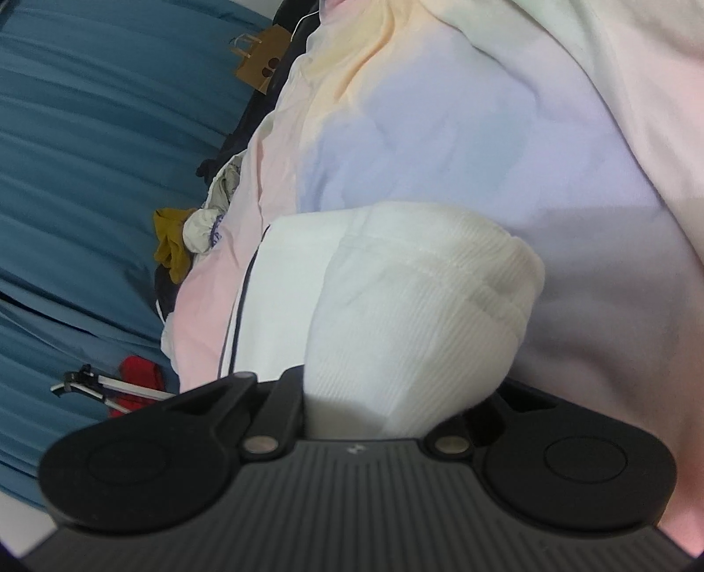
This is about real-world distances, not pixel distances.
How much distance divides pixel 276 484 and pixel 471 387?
0.045 metres

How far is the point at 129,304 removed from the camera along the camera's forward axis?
1.201 metres

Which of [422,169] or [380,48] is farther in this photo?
[380,48]

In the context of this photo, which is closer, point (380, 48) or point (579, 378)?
point (579, 378)

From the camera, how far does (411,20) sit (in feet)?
0.658

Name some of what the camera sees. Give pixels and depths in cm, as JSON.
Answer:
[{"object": "paper bag", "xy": [260, 61], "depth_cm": 108.3}, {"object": "pastel rainbow bedsheet", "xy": [484, 145], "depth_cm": 13.8}]

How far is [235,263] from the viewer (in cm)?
34.0

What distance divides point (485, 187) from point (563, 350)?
77mm

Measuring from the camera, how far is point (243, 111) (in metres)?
1.331

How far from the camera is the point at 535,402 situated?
0.223 feet

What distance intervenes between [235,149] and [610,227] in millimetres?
1289

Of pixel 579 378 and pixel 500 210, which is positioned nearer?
pixel 579 378

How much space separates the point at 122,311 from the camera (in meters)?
1.187

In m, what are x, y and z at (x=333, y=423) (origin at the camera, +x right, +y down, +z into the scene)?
(-0.006, 0.036, 0.074)

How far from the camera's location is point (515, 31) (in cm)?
12.2

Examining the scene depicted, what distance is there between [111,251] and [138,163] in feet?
1.303

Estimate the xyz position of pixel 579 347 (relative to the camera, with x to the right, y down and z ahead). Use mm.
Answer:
(71, 23, 88)

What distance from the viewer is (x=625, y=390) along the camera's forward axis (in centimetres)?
7.1
